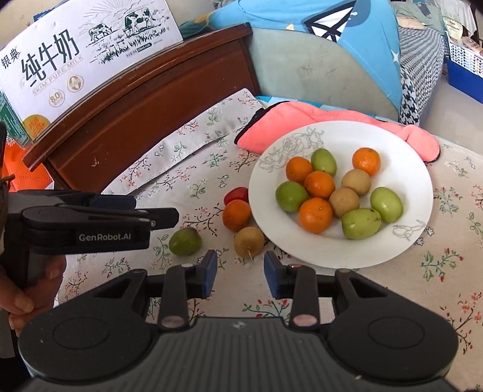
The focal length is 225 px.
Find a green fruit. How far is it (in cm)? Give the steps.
Position in the image: (185, 241)
Edges: (177, 230), (191, 254)
Apparent size = √((191 - 177)² + (254 - 230)²) = 28 px
True size ≈ 2.9 cm
Distance = focal length × true size / apparent size = 225 × 2.9 / 28 = 23.3 cm
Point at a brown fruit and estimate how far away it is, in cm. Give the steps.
Position in the image: (249, 241)
Edges: (235, 251), (263, 234)
Apparent size = √((263 - 235)² + (251 - 234)²) = 33 px
True size ≈ 2.9 cm
Distance = focal length × true size / apparent size = 225 × 2.9 / 33 = 19.8 cm
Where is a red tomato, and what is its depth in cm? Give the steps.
Position in the image: (237, 193)
Edges: (223, 197), (248, 194)
Apparent size = √((248 - 223)² + (197 - 194)²) = 25 px
True size ≈ 2.7 cm
Distance = focal length × true size / apparent size = 225 × 2.7 / 25 = 24.3 cm
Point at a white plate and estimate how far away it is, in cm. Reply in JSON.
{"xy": [292, 238], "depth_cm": 19.6}
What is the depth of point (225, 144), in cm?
36.8
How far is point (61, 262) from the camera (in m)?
0.136
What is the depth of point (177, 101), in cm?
36.7
